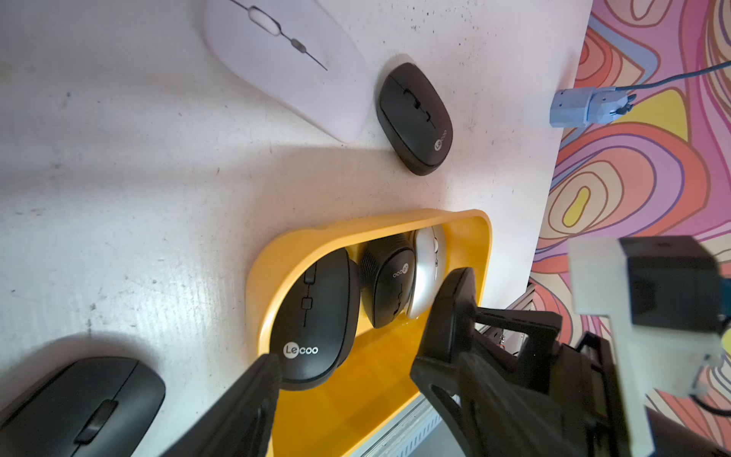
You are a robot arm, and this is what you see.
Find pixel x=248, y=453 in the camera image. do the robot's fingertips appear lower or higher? The robot's fingertips are higher in the camera image.
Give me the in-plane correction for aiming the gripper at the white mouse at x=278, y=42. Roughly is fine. 49 mm left and 109 mm up in the gripper's own frame.
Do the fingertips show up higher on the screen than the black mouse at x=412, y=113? No.
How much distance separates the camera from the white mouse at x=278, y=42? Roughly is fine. It's about 143 mm away.
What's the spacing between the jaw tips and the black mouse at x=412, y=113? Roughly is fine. I'd put it at 183 mm.
